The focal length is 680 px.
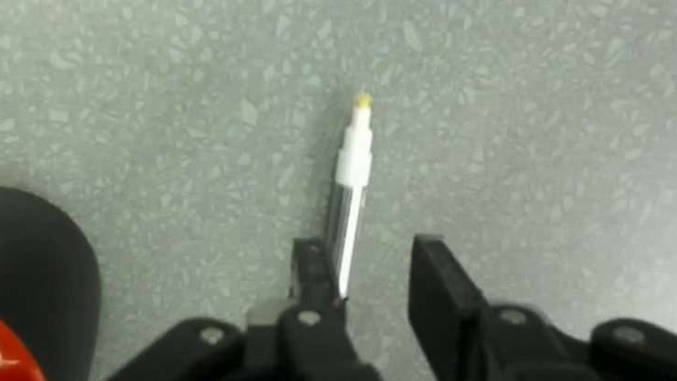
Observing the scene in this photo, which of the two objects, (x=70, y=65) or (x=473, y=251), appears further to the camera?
(x=473, y=251)

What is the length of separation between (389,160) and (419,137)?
1.3 cm

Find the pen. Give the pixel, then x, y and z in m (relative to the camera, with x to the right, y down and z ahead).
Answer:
(353,177), at (0.005, -0.004, 0.228)

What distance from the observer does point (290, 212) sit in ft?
0.777

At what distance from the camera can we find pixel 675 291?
260mm

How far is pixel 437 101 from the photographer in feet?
0.756

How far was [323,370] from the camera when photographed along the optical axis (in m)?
0.104

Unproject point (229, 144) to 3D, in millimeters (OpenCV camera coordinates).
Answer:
(-37, -16, 227)

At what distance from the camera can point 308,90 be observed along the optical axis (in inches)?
8.84

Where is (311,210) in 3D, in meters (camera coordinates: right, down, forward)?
(-0.010, 0.007, 0.237)

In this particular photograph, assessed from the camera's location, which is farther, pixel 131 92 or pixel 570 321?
pixel 570 321

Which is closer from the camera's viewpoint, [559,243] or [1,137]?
[1,137]

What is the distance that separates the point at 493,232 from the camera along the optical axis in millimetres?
247

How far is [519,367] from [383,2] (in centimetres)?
14.1

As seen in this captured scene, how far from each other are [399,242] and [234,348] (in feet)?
0.442

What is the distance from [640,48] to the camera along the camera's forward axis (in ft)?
0.760

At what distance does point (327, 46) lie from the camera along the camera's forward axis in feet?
0.725

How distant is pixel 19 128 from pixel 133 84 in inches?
1.66
